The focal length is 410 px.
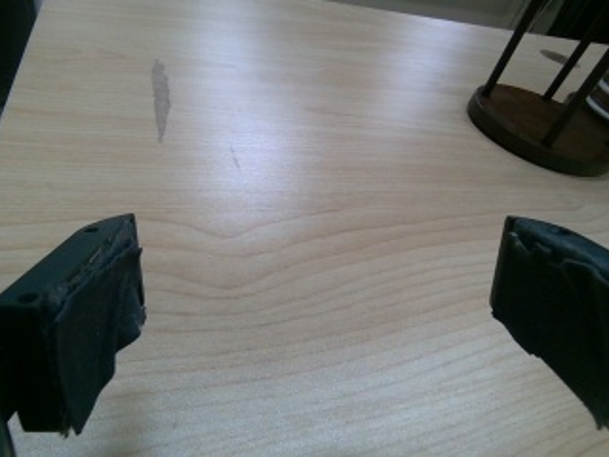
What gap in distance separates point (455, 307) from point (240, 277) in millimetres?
87

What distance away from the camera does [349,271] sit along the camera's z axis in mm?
169

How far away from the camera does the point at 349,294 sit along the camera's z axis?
0.529 feet

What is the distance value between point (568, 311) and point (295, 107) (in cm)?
21.1

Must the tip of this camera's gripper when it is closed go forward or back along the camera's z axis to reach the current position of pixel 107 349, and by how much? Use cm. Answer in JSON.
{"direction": "back", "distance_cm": 3.5}

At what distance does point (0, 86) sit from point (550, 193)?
1.37 metres

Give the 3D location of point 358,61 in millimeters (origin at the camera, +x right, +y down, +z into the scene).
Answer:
(44, -138, 346)

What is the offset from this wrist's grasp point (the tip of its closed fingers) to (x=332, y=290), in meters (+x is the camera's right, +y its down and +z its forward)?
(0.009, 0.016, 0.046)

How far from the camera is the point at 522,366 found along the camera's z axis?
0.16m

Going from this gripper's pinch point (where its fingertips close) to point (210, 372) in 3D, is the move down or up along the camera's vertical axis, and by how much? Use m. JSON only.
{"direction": "down", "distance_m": 0.036}

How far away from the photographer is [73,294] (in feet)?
0.21

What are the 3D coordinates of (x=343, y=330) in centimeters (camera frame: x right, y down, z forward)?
(1.4, 3.6, 14.8)

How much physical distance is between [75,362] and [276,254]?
104 millimetres

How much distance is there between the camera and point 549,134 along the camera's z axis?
0.909 feet

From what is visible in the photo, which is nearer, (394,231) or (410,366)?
(410,366)

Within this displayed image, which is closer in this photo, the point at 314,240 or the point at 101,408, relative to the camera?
the point at 101,408

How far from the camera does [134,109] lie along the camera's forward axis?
215mm

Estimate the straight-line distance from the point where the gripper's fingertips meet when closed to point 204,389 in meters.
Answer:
0.05

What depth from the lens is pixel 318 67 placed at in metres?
0.32

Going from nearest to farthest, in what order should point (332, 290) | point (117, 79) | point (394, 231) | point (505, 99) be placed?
1. point (332, 290)
2. point (394, 231)
3. point (117, 79)
4. point (505, 99)

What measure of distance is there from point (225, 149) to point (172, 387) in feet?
0.41

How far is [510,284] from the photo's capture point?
9.1 cm

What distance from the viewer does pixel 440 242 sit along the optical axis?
19.8 centimetres

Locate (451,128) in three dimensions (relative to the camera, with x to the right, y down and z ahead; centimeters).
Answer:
(10.2, -6.9, 29.4)

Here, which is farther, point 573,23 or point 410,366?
point 573,23

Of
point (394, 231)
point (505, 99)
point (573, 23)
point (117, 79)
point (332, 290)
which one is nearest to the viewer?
point (332, 290)

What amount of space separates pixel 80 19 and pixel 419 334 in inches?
11.81
